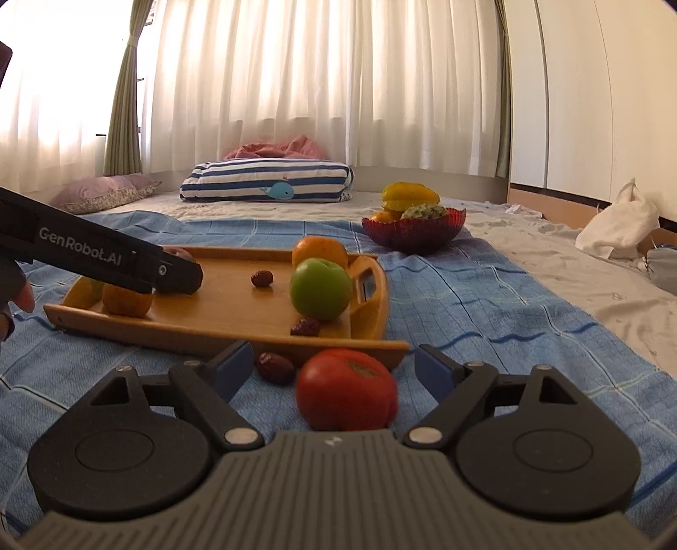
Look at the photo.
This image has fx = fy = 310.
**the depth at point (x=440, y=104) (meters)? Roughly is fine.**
1.57 m

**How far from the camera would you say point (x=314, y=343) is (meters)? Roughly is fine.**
0.23 m

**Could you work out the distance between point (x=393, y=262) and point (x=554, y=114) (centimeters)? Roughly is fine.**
119 cm

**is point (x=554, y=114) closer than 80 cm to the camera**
no

